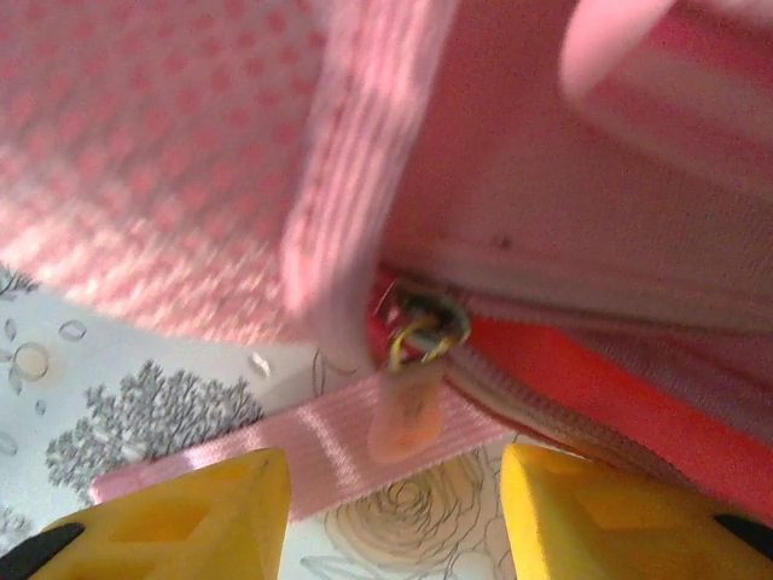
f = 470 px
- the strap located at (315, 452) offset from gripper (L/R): 1.9 cm left
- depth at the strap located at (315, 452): 11.4 cm
